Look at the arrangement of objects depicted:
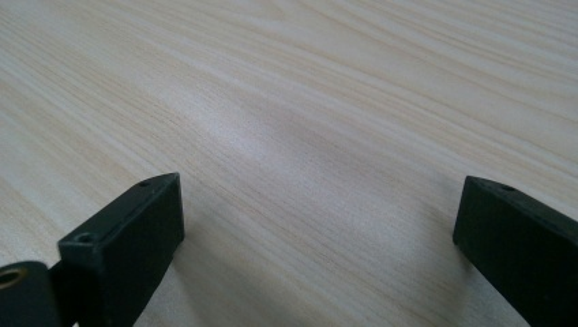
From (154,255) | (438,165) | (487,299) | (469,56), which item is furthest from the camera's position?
(469,56)

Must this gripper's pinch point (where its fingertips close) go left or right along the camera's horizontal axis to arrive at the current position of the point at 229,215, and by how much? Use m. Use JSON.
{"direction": "left", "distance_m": 0.029}

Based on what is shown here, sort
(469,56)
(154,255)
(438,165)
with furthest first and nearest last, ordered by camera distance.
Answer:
(469,56) → (438,165) → (154,255)

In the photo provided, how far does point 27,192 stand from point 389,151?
13.4cm

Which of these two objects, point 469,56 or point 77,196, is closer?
point 77,196

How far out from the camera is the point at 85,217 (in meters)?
0.102

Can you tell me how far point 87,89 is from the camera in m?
0.129

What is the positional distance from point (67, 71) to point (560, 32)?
0.234 m

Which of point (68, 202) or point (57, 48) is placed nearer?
point (68, 202)

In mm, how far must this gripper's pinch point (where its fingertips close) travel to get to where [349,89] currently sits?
45

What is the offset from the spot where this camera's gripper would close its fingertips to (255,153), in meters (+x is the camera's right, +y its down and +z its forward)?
(-0.021, -0.010, 0.002)

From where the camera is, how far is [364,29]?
0.146 meters

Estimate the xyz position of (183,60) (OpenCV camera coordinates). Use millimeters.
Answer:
(-49, -48, 137)

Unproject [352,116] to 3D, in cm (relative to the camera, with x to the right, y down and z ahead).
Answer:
(2.6, -1.9, 12.2)

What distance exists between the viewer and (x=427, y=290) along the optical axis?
91 millimetres

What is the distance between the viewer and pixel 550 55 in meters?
0.136

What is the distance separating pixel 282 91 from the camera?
12.8 centimetres

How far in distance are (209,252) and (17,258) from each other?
63mm

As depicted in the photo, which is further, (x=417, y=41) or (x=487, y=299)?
(x=417, y=41)

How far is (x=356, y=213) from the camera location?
0.337 ft

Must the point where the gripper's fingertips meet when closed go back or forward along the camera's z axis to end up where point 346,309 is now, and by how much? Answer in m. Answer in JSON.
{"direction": "back", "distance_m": 0.024}

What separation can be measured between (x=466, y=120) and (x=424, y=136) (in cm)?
2.1

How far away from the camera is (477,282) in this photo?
92 millimetres

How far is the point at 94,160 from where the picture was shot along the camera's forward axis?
0.113 m

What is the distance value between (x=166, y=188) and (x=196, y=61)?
8.3cm

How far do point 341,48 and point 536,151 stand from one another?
90mm

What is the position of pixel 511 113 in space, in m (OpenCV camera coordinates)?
(0.092, -0.020, 0.121)
